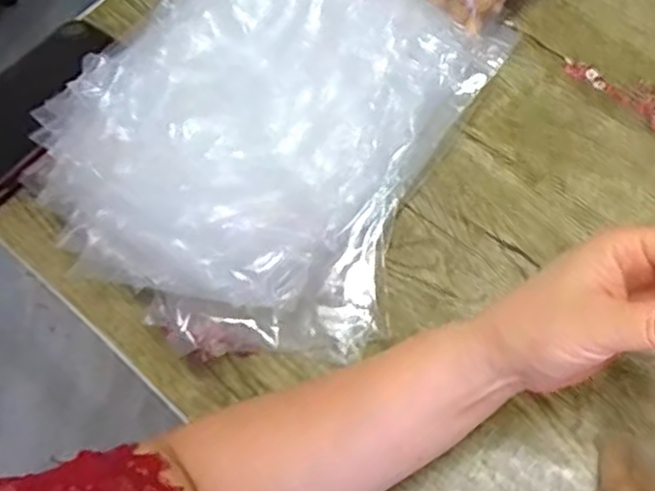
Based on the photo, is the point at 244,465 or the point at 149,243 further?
the point at 149,243

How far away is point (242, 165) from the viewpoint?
48.6 centimetres

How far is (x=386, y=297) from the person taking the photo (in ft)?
1.496

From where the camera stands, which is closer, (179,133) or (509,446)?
(509,446)

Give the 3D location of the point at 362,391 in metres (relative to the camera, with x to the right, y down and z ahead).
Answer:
(0.019, 0.074, 0.350)

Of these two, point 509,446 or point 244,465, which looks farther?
point 509,446

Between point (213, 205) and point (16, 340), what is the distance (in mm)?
969

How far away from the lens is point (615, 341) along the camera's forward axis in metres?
0.274

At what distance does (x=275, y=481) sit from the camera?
1.184ft

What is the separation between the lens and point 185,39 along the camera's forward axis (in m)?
0.542

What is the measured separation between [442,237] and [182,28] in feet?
0.836

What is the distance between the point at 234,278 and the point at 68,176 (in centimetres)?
13.7

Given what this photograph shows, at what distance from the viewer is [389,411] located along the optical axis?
34.3 centimetres

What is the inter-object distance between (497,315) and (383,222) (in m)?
0.172

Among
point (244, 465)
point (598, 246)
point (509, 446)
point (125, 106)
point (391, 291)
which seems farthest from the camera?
point (125, 106)

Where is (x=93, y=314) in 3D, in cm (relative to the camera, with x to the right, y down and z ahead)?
(-15.3, 4.7, 50.9)

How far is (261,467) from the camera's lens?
1.196ft

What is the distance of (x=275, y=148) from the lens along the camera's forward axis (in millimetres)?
490

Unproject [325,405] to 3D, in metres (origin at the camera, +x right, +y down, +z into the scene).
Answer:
(0.000, 0.083, 0.358)

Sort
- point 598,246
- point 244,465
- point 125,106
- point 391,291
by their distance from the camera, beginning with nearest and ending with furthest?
point 598,246
point 244,465
point 391,291
point 125,106

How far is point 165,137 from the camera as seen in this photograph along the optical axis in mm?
498

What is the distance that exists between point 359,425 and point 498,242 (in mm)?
182

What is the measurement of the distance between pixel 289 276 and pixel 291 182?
0.215 feet
